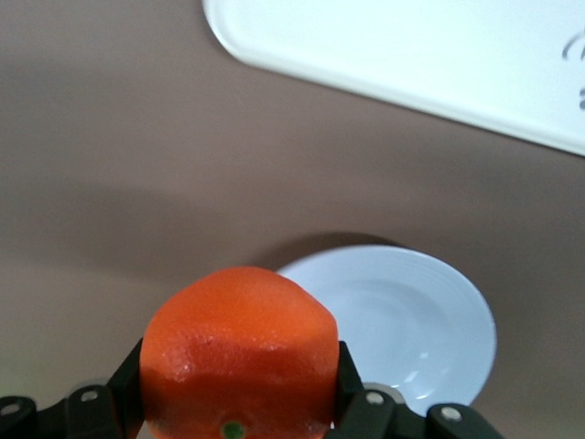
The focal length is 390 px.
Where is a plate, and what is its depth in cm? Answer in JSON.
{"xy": [416, 323], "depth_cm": 32.9}
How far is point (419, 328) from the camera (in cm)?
33.0
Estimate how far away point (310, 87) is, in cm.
26.2
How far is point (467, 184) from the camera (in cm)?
29.0
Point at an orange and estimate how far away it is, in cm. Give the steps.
Position in the image: (238, 363)
Opposite edges: (140, 363), (337, 363)
Size in the image = 337 − 140 = 197 px
Physical size ≈ 6.5 cm
Distance = focal length × physical size / size in the image = 390 × 6.5 / 197 = 12.9 cm
